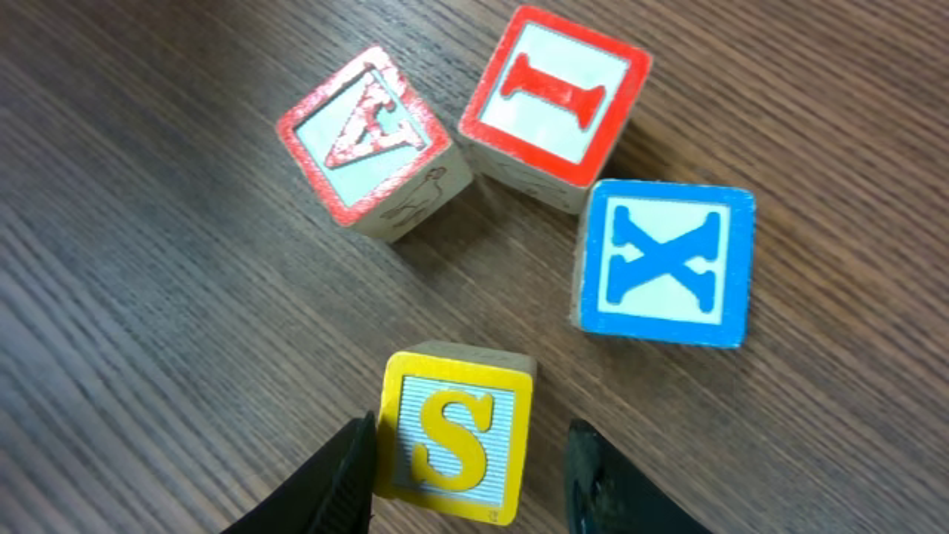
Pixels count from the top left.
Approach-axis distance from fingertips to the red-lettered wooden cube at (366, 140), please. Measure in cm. Roughly 3.2 centimetres.
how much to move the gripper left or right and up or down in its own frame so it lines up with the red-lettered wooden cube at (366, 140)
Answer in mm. You'd move 22 millimetres to the left and 53 millimetres up.
